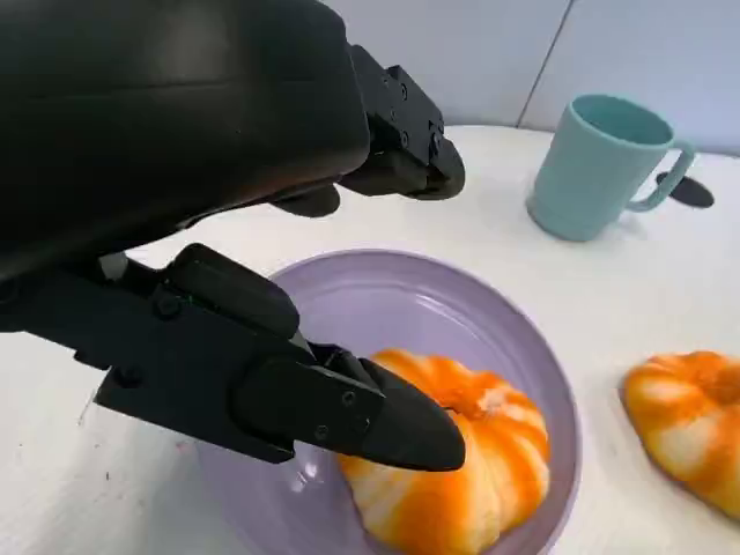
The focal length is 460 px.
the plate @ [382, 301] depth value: 304 mm
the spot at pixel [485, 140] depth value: 478 mm
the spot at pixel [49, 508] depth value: 206 mm
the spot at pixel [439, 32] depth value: 422 mm
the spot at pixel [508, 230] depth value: 387 mm
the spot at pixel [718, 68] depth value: 451 mm
